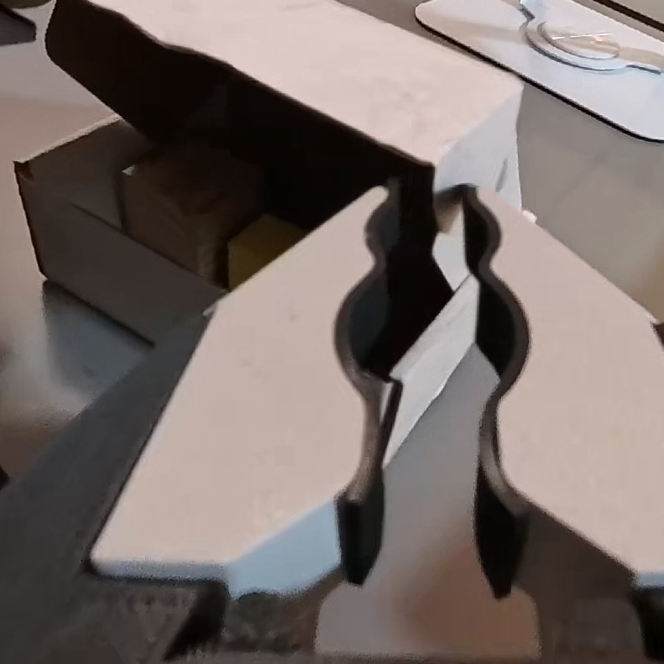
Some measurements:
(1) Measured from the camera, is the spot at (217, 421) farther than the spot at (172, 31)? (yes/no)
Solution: no
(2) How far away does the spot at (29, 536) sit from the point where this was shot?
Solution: 75 millimeters
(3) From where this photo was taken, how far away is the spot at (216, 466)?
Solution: 78 millimeters
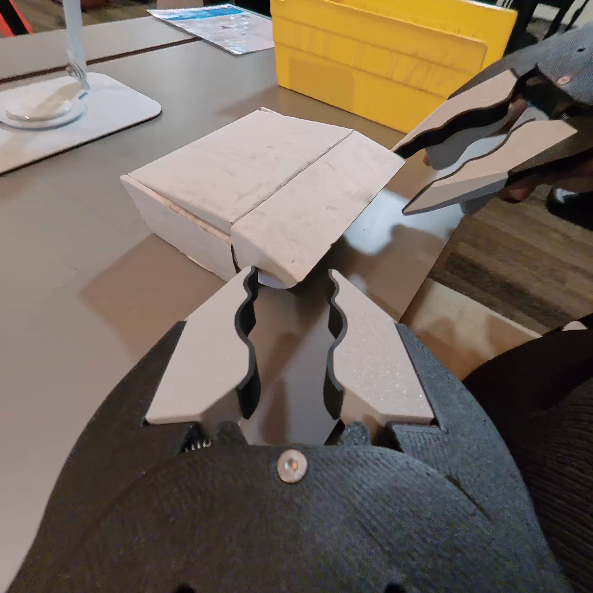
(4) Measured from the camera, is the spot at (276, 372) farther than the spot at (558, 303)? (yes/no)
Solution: no
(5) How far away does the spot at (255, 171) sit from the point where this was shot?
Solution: 173 millimeters
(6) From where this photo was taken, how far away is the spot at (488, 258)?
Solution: 1263 millimeters
